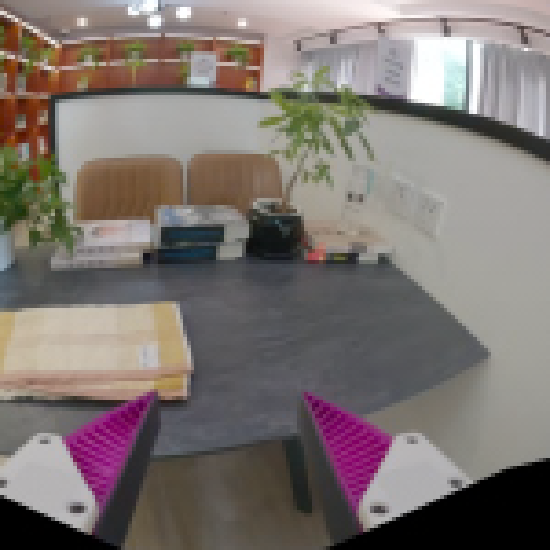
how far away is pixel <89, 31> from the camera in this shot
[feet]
10.0
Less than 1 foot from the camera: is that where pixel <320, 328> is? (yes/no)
No.
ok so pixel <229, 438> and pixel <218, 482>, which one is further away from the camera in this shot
pixel <218, 482>
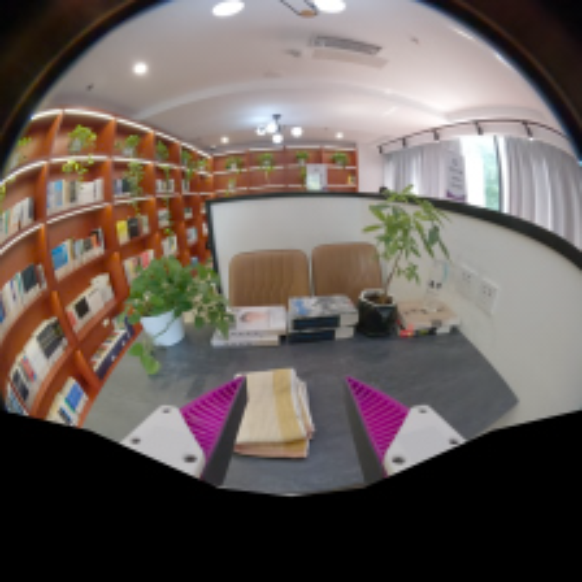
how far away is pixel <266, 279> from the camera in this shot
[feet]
3.9
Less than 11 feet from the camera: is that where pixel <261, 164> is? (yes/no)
No.
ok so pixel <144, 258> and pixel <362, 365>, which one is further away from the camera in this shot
pixel <144, 258>
